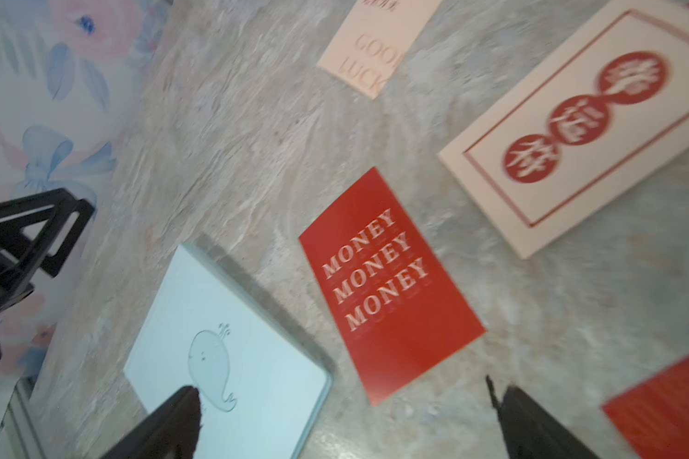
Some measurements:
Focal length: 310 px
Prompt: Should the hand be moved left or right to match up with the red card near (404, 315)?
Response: right

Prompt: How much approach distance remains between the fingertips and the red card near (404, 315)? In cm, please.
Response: 10.8 cm

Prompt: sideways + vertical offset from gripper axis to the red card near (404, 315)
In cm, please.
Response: right: 3.3 cm; down: 6.3 cm

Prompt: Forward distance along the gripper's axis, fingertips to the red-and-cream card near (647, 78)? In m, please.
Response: 0.133 m

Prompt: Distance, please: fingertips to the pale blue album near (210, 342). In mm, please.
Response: 246 mm

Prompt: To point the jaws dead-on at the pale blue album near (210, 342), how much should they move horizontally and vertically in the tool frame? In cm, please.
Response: left: 13.9 cm; down: 13.4 cm

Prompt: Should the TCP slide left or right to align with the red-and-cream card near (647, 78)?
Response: right

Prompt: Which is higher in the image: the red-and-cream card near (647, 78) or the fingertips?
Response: the red-and-cream card near (647, 78)

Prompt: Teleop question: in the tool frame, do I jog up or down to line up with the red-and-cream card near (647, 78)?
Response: up

